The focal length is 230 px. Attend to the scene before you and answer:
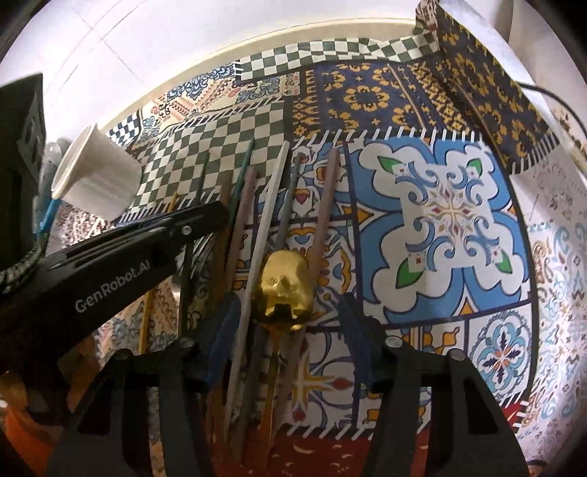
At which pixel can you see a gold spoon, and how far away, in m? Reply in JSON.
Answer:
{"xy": [286, 290], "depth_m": 0.112}

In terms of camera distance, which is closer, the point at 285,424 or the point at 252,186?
the point at 285,424

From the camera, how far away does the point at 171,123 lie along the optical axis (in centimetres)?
23.4

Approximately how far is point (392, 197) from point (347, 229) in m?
0.037

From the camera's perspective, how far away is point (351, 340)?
84 mm

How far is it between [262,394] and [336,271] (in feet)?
0.297

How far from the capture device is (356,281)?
0.124m

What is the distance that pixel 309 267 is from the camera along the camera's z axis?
0.132 metres

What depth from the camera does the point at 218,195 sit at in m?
0.172

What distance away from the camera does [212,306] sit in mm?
143

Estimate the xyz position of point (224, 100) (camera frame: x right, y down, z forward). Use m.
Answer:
(-0.073, -0.164, 0.218)

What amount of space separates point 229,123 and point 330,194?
0.433 feet

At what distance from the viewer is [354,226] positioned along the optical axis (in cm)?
13.3

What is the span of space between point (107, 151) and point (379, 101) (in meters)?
0.268

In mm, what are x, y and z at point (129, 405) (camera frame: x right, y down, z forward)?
(-50, 52, 44)

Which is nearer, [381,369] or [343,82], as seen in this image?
[381,369]

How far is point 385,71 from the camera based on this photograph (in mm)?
170

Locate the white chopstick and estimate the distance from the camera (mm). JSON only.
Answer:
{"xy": [262, 235], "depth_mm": 146}

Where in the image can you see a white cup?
(94,180)

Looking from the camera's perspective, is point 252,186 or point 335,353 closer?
point 335,353
